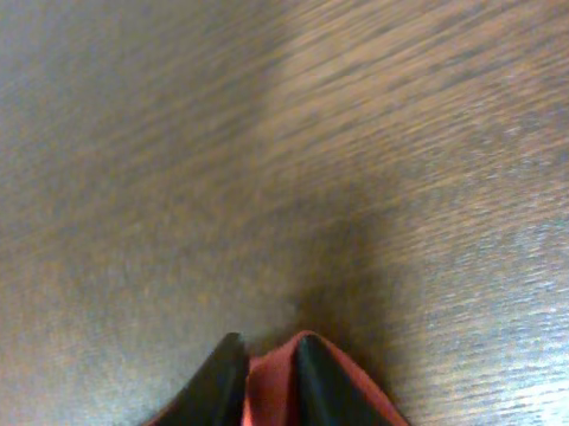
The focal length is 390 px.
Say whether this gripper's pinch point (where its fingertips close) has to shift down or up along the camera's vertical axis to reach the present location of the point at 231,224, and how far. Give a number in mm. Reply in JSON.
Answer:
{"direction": "up", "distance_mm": 31}

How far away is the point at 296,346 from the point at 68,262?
0.297 feet

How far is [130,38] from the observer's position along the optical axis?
0.127 m

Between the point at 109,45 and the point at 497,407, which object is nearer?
the point at 497,407

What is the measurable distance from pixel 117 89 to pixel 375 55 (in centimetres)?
8.5

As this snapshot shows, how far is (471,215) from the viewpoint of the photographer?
96 mm

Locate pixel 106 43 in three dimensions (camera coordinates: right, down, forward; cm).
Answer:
(-6.2, -5.9, 13.0)

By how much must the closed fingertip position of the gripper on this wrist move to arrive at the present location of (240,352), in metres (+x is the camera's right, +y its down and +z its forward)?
(-0.006, -0.004, -0.011)

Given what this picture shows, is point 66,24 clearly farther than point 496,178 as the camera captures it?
Yes

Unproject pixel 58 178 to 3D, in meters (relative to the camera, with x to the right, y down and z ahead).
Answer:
(-0.082, -0.013, 0.135)

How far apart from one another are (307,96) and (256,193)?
0.102ft

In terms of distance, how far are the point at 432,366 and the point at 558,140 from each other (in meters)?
0.062

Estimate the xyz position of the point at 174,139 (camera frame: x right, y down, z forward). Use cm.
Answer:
(-3.5, -2.4, 12.1)

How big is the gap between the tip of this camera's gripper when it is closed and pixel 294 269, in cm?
2.4

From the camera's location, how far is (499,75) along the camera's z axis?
9.5 centimetres

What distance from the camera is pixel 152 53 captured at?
124mm

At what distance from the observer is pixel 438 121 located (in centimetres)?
9.9

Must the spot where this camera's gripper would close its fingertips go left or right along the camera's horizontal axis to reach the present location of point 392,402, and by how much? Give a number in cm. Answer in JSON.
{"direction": "right", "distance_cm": 3.2}

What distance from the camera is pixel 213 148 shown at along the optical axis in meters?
0.117

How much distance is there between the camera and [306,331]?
4.25 inches

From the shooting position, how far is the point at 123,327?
4.95 inches

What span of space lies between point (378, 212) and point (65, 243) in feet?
0.354

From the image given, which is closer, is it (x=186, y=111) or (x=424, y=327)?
(x=424, y=327)

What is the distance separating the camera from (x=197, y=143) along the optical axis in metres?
0.119

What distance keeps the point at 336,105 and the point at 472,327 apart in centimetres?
6.7
